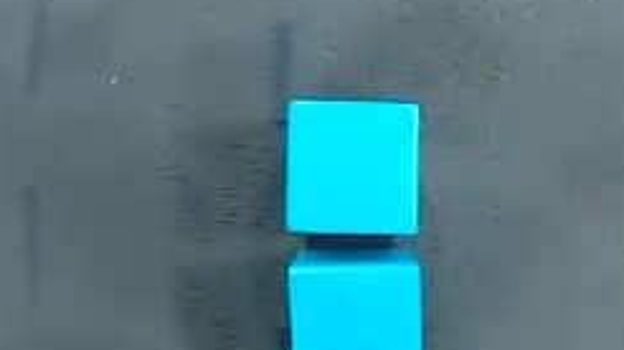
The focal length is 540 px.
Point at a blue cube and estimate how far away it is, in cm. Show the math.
Location: (353, 300)
Edges: (290, 318), (422, 318)
Span in the image = 422 - 290 = 132 px
Real span ≈ 3.1 cm
Depth = focal length × real span / span in the image = 540 × 3.1 / 132 = 12.7 cm
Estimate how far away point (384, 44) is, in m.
0.149
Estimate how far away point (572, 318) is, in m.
0.155
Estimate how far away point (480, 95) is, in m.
0.151
